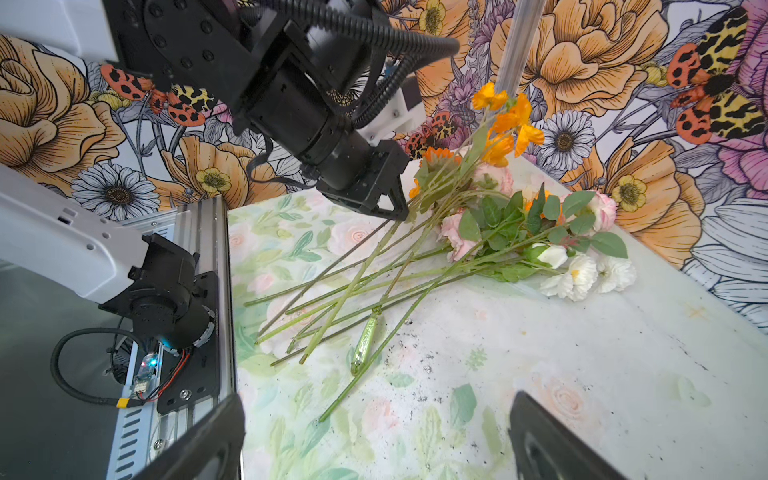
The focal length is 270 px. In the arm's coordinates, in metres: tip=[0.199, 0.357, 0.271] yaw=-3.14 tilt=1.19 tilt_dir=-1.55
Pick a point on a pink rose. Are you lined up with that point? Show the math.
Pink rose: at (462, 245)
Spot straight below the gripper: (381, 473)
Error right in the picture ≈ 0.135 m
Error up in the picture ≈ 0.267 m
Picture right, in the arm's axes = (cos(yaw), sin(yaw)) = (cos(-3.14), sin(-3.14)) = (-1.000, -0.002)
Picture up, in the arm's axes = (-sin(yaw), cos(yaw)) = (0.002, -1.000)
Move = error right × picture right + error up × picture up = 0.135 × (-1.000, -0.002) + 0.267 × (0.002, -1.000) = (-0.134, -0.267) m
New position = tip + move = (0.199, 0.357) + (-0.134, -0.267) = (0.065, 0.090) m
Length of the move = √((-0.134)² + (-0.267)²) = 0.299 m
Lined up (within 0.02 m)? 0.299 ≥ 0.02, so no
